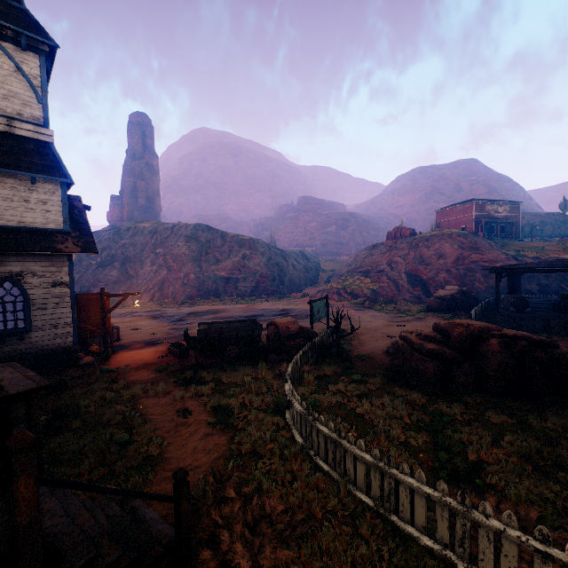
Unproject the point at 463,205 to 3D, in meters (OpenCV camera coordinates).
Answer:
(30.22, -13.21, 47.75)

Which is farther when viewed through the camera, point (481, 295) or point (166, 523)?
point (481, 295)

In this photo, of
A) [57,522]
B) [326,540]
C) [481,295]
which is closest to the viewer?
[57,522]

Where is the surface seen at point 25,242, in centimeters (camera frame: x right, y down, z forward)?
(-975, -156, 1070)

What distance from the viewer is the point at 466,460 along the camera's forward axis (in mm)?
5711

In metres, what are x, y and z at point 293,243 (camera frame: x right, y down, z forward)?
(2.42, -10.50, 73.81)

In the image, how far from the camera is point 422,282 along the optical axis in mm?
31984

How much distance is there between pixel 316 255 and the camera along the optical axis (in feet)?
219

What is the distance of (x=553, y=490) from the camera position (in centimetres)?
490

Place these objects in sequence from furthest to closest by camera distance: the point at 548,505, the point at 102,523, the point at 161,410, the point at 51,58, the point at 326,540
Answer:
the point at 51,58 > the point at 161,410 > the point at 548,505 > the point at 326,540 > the point at 102,523

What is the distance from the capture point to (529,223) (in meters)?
60.5

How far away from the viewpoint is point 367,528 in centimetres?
432

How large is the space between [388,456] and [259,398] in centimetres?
489

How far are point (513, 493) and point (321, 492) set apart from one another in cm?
308

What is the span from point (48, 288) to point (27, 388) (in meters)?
10.1

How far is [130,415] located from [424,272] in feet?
108

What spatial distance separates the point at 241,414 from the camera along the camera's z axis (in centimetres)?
770

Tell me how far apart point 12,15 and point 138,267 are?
38944 mm

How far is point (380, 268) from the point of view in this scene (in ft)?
120

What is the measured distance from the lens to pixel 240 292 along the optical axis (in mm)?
40188

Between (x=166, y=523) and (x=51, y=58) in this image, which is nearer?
(x=166, y=523)

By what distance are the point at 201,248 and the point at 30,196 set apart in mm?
34894

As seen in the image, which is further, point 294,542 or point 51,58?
point 51,58
